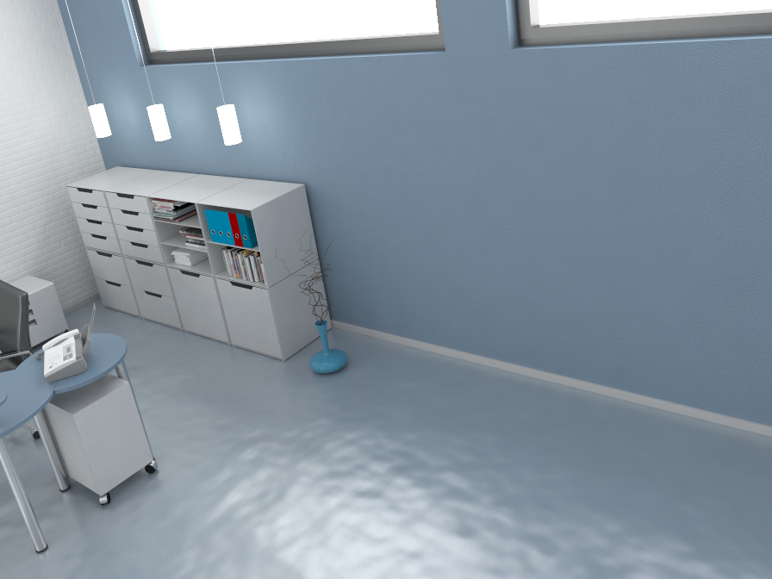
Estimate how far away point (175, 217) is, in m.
5.766
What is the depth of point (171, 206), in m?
5.716
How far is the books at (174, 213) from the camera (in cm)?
576.4
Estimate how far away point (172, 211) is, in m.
5.728
